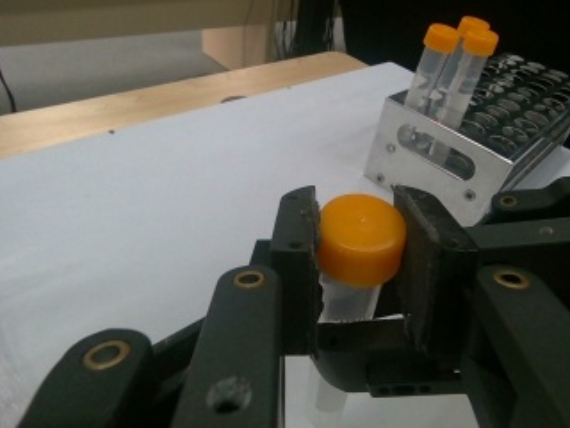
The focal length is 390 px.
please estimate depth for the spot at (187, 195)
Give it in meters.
0.288 meters
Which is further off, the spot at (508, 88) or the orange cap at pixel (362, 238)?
the spot at (508, 88)
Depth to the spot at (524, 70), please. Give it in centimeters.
37.0 centimeters
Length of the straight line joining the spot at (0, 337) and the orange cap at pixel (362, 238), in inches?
7.7 inches
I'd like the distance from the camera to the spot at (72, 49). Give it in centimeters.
202.7 centimeters
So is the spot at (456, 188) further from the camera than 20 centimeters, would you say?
yes
